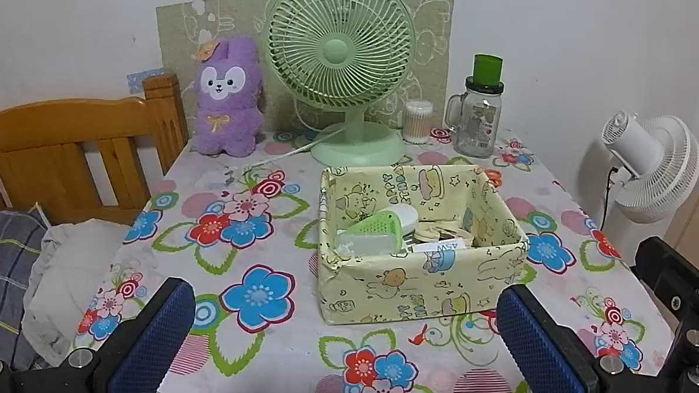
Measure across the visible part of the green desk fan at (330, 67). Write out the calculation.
True size ≈ 20.7 cm
Edge pixels: (270, 67), (408, 67)
Apparent size = 408 - 270 = 138 px
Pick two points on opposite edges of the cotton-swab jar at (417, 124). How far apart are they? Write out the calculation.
True size ≈ 8.7 cm
Edge pixels: (416, 143), (419, 100)
Apparent size = √((419 - 416)² + (143 - 100)²) = 43 px
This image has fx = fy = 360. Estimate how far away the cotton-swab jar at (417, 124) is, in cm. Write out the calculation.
Distance from the camera = focal length × true size / apparent size = 360 × 8.7 / 43 = 72.8 cm
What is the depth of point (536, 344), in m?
0.084
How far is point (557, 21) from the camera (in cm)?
66.7
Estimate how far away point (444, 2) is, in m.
0.649
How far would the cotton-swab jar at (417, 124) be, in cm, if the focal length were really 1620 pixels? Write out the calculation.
Distance from the camera = focal length × true size / apparent size = 1620 × 8.7 / 43 = 327.8 cm
